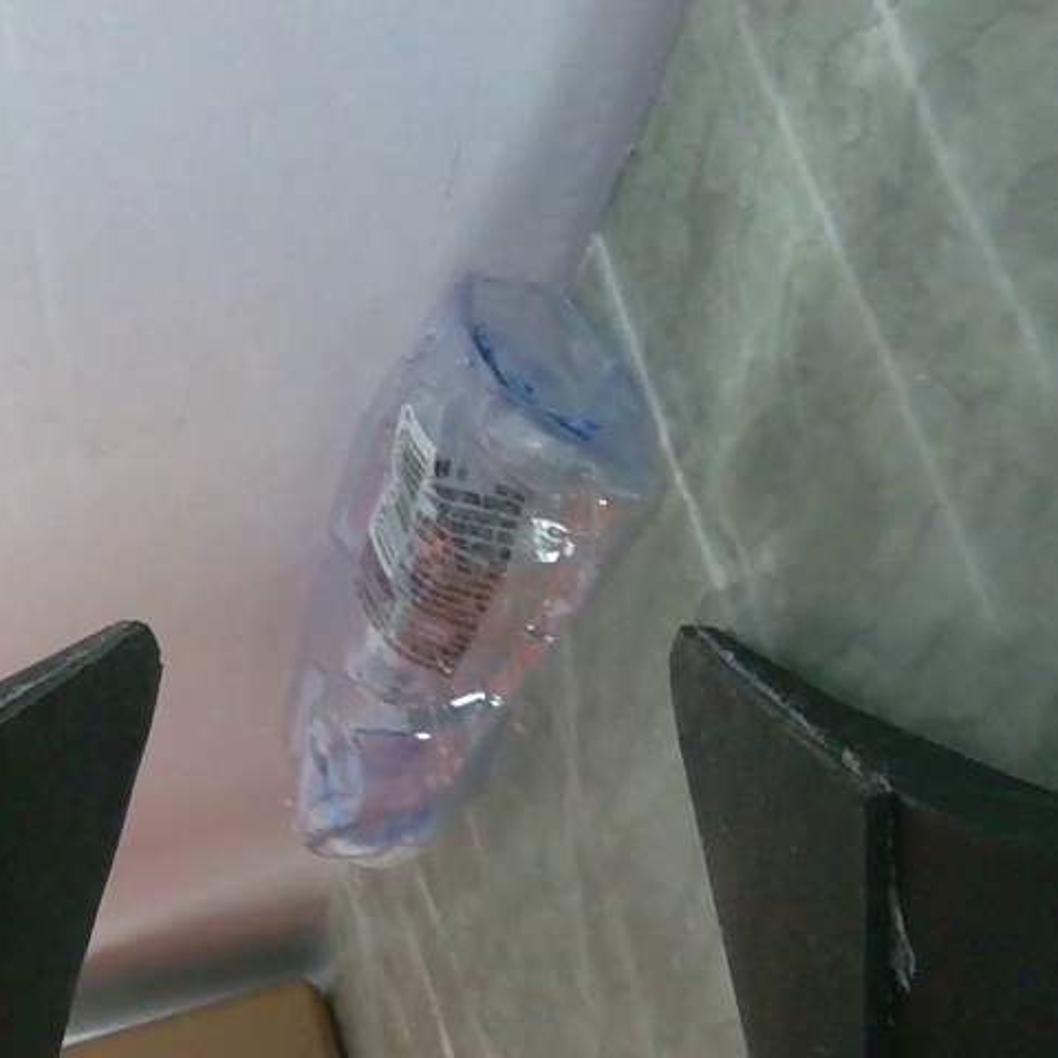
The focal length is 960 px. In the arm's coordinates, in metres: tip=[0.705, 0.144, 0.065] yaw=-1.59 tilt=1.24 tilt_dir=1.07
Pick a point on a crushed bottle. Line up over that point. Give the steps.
Crushed bottle: at (497, 490)
Spot straight below the gripper: (546, 619)
Error right in the image ≈ -0.002 m
Error up in the image ≈ 0.023 m
Image right, in the arm's axes = (cos(yaw), sin(yaw)) = (cos(-1.59), sin(-1.59)) = (-0.019, -1.000)
Image up, in the arm's axes = (-sin(yaw), cos(yaw)) = (1.000, -0.019)
Move = error right × image right + error up × image up = -0.002 × (-0.019, -1.000) + 0.023 × (1.000, -0.019) = (0.023, 0.002) m
New position = tip + move = (0.705, 0.144) + (0.023, 0.002) = (0.728, 0.146) m
Length of the move = √(0.023² + 0.002²) = 0.023 m
Lined up before moving (within 0.02 m)? 0.023 ≥ 0.02, so no
